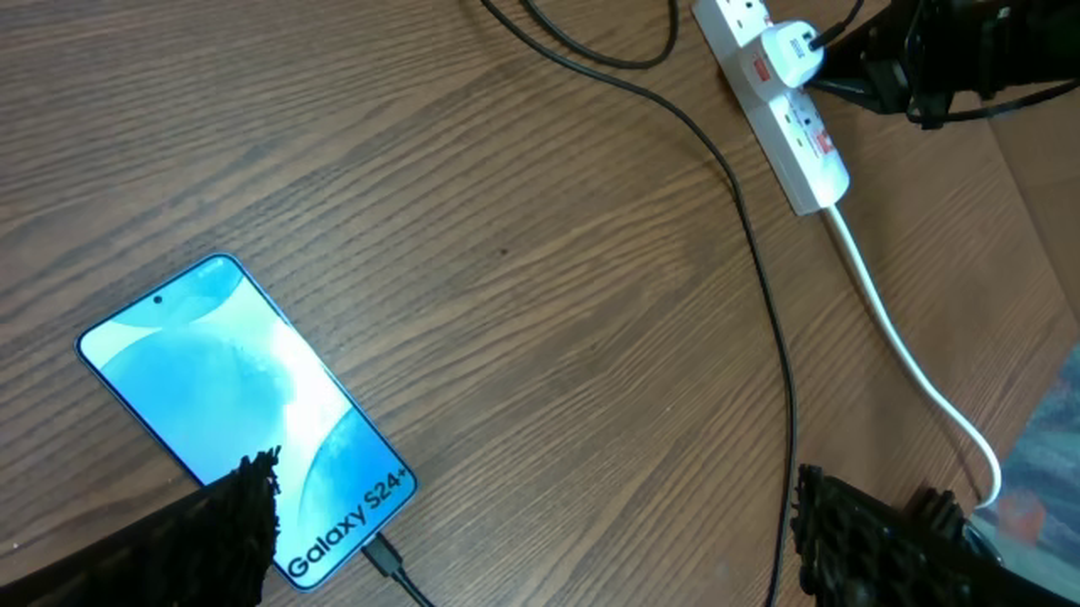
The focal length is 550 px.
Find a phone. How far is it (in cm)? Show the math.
Location: (199, 356)
Edge pixels: (146, 295), (366, 539)
Apparent size = √((366 - 146)² + (539 - 295)²) = 329 px
Real size ≈ 15.6 cm
Distance from the camera = focal length × real size / apparent size = 550 × 15.6 / 329 = 26.1 cm
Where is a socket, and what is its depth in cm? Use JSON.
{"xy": [804, 132], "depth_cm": 45.7}
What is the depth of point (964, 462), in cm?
54.1
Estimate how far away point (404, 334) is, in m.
0.307
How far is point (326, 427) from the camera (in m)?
0.274
